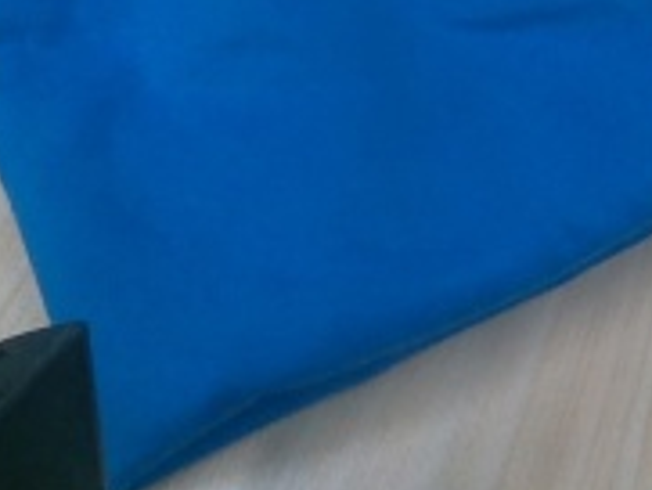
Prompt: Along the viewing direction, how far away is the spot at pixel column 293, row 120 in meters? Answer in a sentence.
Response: The z-distance from the camera to the spot at pixel column 293, row 120 is 0.162 meters.

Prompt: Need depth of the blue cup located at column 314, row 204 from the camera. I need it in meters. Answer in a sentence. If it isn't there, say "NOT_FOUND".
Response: NOT_FOUND

